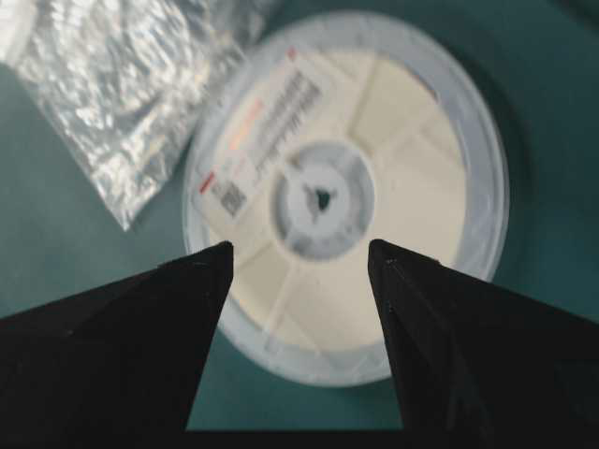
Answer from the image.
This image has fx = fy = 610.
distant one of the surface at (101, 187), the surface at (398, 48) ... the surface at (101, 187)
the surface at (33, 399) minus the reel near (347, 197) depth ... -20.8 centimetres
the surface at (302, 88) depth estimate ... 30.3 centimetres
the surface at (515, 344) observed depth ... 8.1 centimetres
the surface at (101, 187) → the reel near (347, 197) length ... 17.8 centimetres
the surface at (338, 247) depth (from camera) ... 29.0 centimetres
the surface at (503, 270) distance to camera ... 25.5 centimetres
